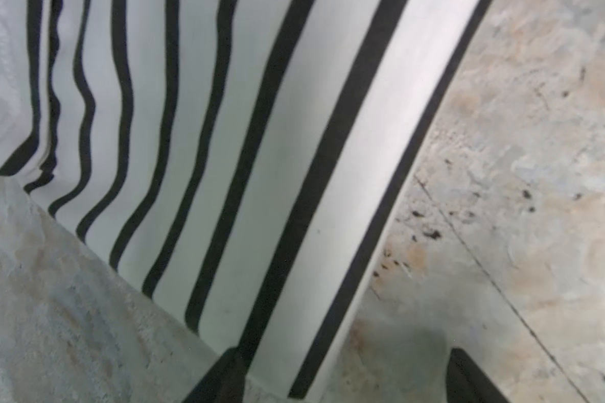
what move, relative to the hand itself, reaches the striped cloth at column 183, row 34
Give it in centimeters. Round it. It's 5cm left, 7cm up and 5cm forward.
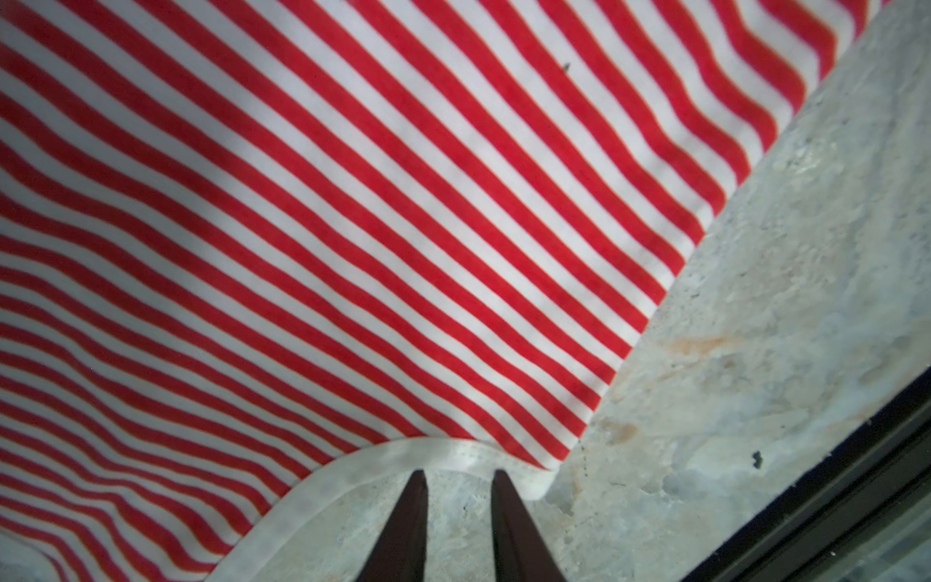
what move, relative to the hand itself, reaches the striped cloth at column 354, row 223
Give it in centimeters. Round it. It's 3cm left, 6cm up and 3cm forward.
